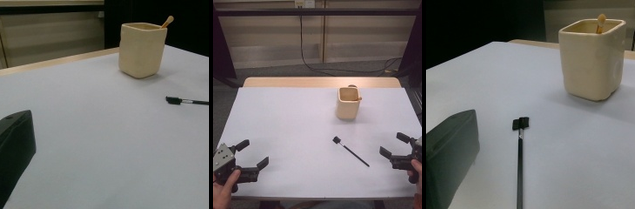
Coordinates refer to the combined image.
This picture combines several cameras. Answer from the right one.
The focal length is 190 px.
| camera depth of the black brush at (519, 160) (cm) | 23.0 |
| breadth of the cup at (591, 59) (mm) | 95 |
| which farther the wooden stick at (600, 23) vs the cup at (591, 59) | cup |
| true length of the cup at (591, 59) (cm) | 13.8 |
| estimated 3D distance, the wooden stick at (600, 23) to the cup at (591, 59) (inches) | 2.0 |
